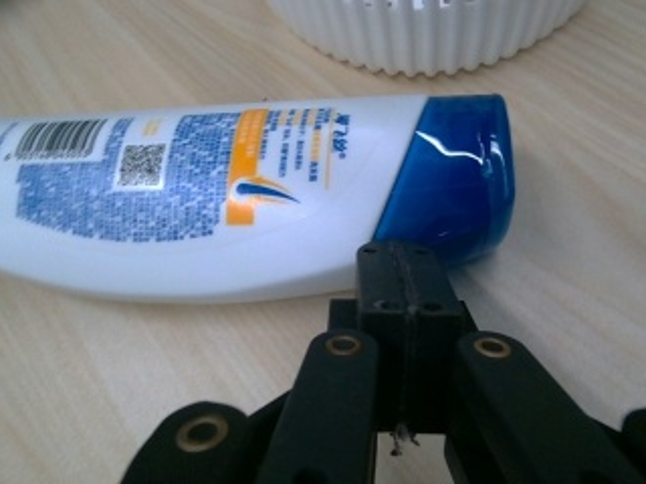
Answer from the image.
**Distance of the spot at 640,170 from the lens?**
around 128 mm

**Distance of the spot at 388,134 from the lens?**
around 115 mm

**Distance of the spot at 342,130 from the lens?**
around 117 mm

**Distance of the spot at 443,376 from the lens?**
around 74 mm

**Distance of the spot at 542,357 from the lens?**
around 112 mm

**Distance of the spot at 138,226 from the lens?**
around 120 mm

